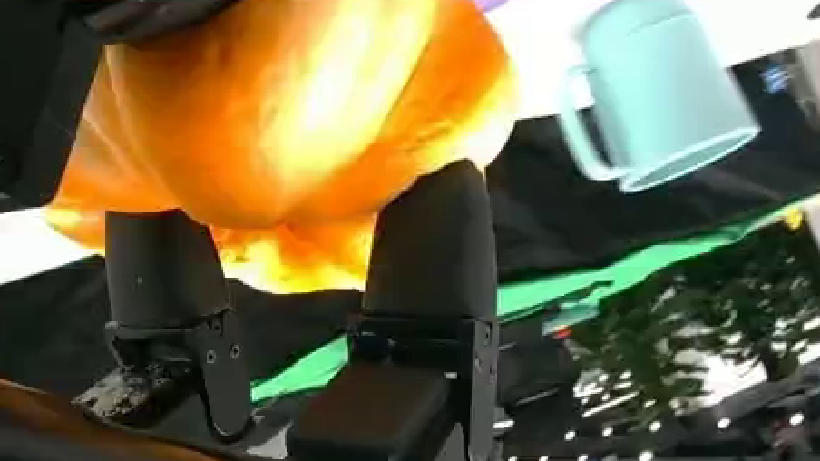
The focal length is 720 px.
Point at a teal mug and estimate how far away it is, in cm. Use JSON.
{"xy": [672, 111], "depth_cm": 38.5}
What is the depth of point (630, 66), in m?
0.39
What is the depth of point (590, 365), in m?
4.01
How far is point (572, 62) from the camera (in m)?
0.45
